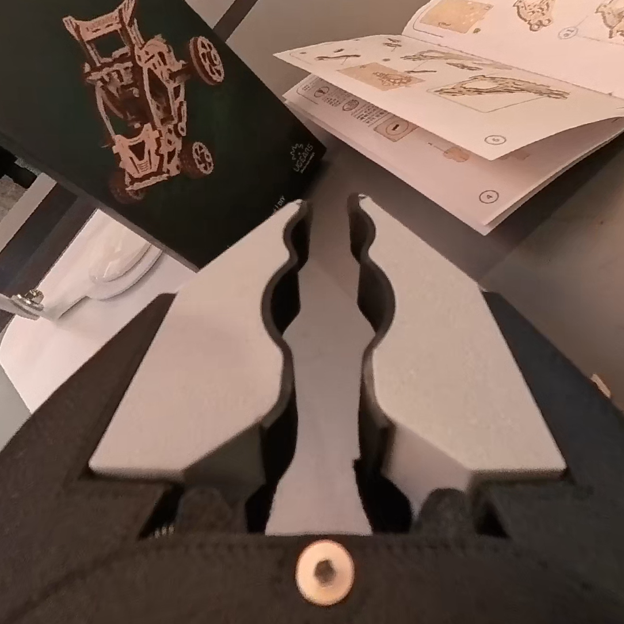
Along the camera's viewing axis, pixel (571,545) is 58 mm out.
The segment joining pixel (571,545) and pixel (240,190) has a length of 198 mm.
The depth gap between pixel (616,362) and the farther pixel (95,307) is 168 mm.
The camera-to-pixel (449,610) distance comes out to 50 mm.
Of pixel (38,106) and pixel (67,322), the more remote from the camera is pixel (67,322).
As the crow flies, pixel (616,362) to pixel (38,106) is 220 mm.
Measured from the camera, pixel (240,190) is 222 mm away.
